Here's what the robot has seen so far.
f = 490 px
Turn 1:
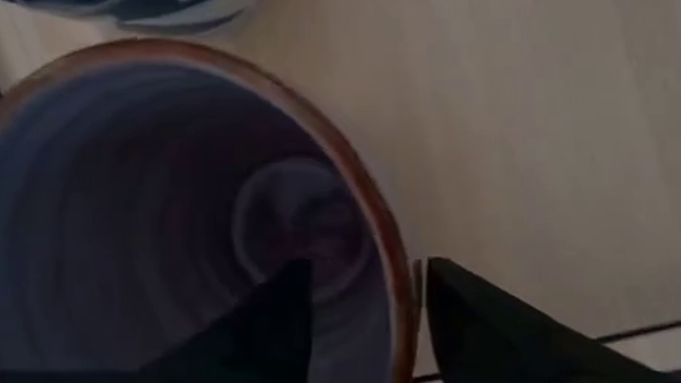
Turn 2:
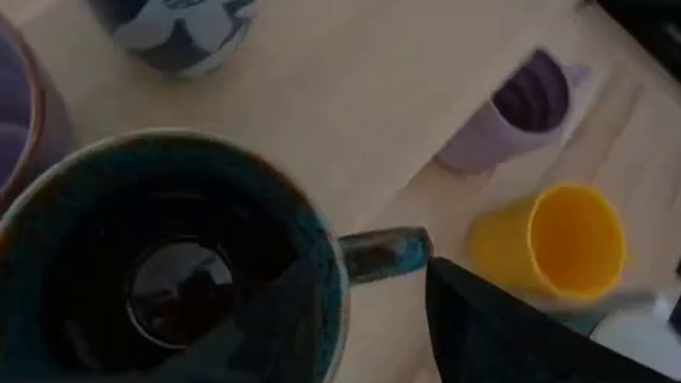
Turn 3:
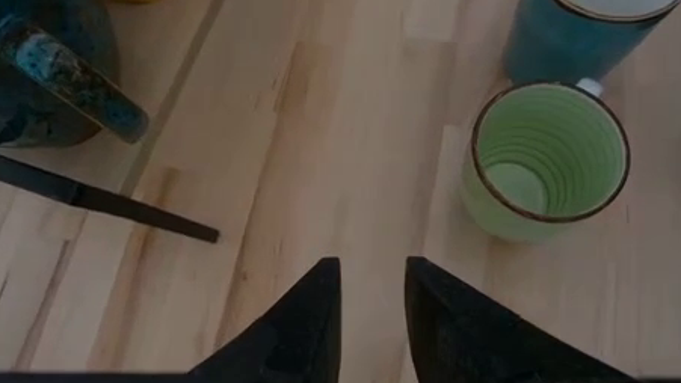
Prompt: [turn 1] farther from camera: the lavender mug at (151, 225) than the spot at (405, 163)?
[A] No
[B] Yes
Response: A

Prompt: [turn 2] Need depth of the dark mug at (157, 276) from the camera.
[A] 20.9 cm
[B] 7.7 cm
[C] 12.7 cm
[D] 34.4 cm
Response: A

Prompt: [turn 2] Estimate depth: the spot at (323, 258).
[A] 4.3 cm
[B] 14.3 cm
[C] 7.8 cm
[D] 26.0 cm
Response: B

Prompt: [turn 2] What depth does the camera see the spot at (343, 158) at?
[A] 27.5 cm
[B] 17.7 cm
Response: A

